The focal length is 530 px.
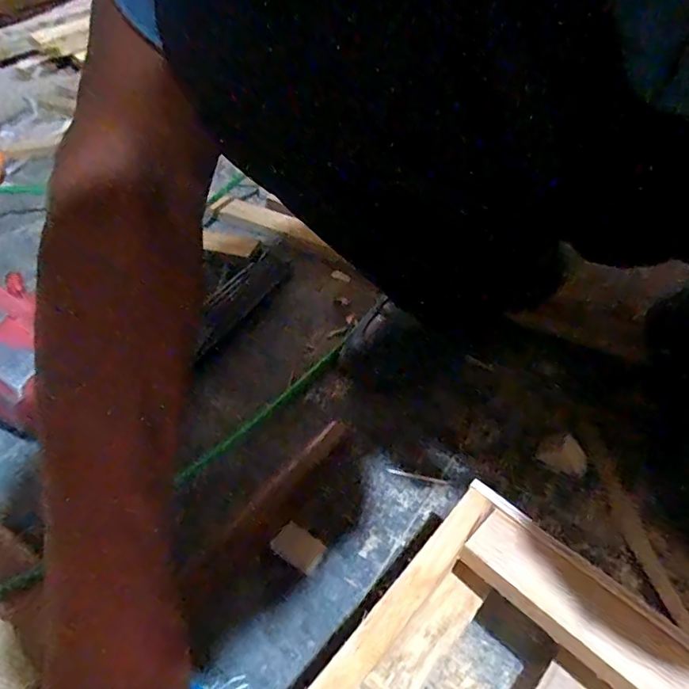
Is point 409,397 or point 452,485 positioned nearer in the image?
point 452,485

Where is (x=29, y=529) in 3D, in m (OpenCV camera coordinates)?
(-0.225, 0.132, 0.378)

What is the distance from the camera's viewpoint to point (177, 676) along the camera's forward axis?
1.076ft

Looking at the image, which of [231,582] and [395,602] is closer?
[395,602]

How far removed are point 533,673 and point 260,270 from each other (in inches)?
17.70

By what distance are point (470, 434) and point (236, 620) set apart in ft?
0.78

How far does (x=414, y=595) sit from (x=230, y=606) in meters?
0.14

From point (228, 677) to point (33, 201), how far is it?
2.132 feet

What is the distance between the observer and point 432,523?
41.5cm

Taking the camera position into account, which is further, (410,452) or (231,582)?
(410,452)

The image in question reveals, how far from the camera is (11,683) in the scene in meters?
0.31

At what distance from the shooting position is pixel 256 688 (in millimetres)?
329

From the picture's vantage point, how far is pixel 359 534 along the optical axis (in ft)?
1.32

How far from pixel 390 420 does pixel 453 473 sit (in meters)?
0.07

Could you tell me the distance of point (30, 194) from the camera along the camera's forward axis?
28.29 inches

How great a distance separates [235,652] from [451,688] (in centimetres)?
13.9

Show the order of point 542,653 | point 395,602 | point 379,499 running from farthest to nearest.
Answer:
1. point 379,499
2. point 542,653
3. point 395,602

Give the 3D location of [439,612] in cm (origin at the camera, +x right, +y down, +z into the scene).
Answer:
(6.0, 16.9, 33.4)

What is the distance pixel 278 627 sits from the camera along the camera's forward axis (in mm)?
354

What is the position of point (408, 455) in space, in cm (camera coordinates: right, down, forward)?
(5.5, 9.6, 45.7)

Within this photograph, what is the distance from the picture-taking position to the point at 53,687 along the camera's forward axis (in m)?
0.31

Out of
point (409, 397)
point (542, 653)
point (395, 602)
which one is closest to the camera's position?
point (395, 602)

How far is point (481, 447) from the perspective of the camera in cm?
45.9
